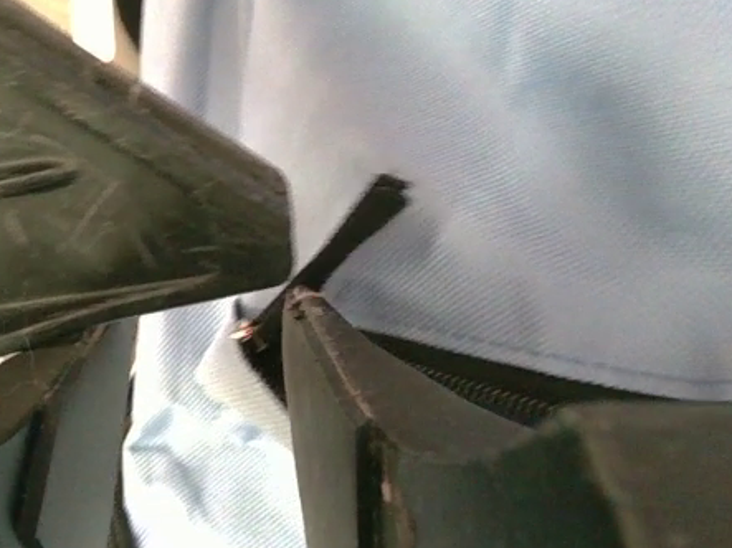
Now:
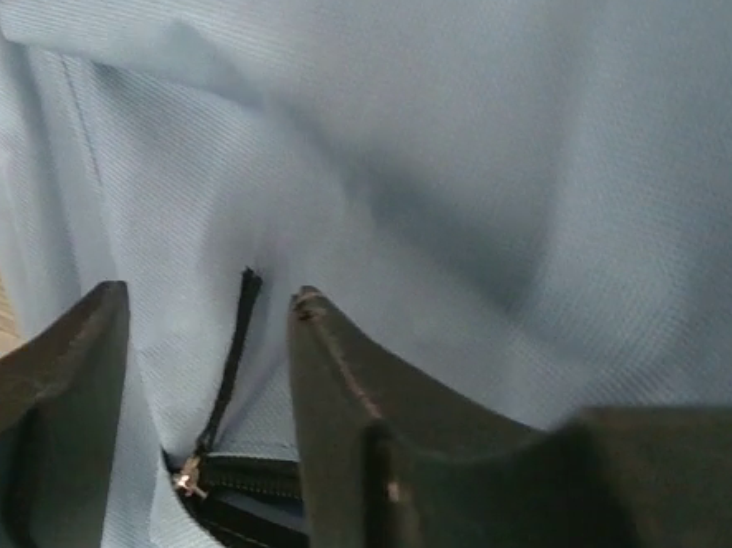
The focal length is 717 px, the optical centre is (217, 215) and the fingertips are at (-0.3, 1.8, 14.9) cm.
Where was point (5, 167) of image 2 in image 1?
[169, 13]
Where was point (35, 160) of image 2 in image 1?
[197, 6]
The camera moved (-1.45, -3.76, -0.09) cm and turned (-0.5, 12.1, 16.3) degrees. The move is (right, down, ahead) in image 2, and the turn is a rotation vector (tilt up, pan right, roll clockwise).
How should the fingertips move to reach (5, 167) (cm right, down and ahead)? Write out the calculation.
In image 1: (169, 13)
Lens distortion: small
Without the rotation = (169, 13) rotated by (0.5, -12.1, -16.3) degrees = (-46, 42)
Shift in y = 42 - 167 = -125 px
Pixels from centre = 42 - 215 = -173 px
Depth = (focal length * move down - pixels from centre * move ahead) / shift = (717 * (-3.76) - (-173) * (-0.09)) / (-125) = (-2695.92 - 15.57) / (-125) = -2711.49 / (-125) = 21.7 cm
Right of the camera = (x - centre x) * depth / focal length = (5 - 217) * 21.7 / 717 = -6.4 cm
Down from the camera = (y - centre y) * depth / focal length = (167 - 215) * 21.7 / 717 = -1.5 cm
From the fingertips = (right, down, depth) - fingertips = (-6.4, -1.5, 21.7) - (-0.3, 1.8, 14.9) = (-6.1, -3.3, 6.8) cm
If I closed now, would that point be between the fingertips? no
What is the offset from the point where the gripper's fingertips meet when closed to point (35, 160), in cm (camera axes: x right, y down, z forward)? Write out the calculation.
In image 1: (197, 6)
Lens distortion: small
Without the rotation = (197, 6) rotated by (0.5, -12.1, -16.3) degrees = (-18, 28)
Shift in y = 28 - 160 = -132 px
Pixels from centre = 28 - 215 = -187 px
Depth = (focal length * move down - pixels from centre * move ahead) / shift = (717 * (-3.76) - (-187) * (-0.09)) / (-132) = (-2695.92 - 16.83) / (-132) = -2712.75 / (-132) = 20.6 cm
Right of the camera = (x - centre x) * depth / focal length = (35 - 217) * 20.6 / 717 = -5.2 cm
Down from the camera = (y - centre y) * depth / focal length = (160 - 215) * 20.6 / 717 = -1.6 cm
From the fingertips = (right, down, depth) - fingertips = (-5.2, -1.6, 20.6) - (-0.3, 1.8, 14.9) = (-4.9, -3.4, 5.7) cm
If I closed now, would that point be between the fingertips? no
